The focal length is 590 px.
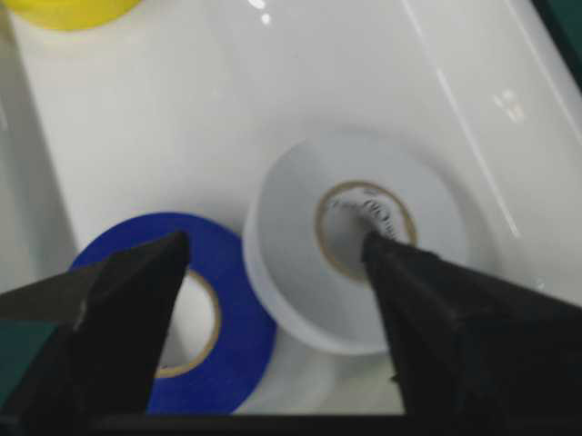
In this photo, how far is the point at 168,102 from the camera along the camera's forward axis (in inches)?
9.38

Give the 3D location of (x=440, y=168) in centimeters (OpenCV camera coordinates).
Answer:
(6.0, -2.3, 23.2)

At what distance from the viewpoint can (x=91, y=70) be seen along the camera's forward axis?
24.1 centimetres

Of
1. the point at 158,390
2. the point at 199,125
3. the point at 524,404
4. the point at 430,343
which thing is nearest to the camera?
the point at 524,404

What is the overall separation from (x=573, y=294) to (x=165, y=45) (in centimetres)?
18.7

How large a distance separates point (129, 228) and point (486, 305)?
141 mm

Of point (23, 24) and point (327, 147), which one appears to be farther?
point (23, 24)

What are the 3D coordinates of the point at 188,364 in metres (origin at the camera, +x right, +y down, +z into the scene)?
(-0.032, 0.045, 0.194)

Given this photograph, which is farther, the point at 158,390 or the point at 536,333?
the point at 158,390

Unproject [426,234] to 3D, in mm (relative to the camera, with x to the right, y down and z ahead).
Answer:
(50, 3, 212)

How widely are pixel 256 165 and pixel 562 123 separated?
0.115m

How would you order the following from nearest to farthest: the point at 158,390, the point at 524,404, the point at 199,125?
1. the point at 524,404
2. the point at 158,390
3. the point at 199,125

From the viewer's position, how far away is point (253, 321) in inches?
7.80

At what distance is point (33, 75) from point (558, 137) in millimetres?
207

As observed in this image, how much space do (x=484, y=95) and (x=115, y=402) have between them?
183 millimetres

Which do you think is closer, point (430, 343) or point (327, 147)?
point (430, 343)

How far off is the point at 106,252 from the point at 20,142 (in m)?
0.067

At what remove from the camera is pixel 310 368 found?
213 millimetres

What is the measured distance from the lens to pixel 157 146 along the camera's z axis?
0.765 feet

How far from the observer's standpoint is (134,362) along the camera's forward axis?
0.123 metres

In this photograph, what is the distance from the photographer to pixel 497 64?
22.9 centimetres

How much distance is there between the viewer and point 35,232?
8.77 inches

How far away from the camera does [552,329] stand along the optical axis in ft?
0.281
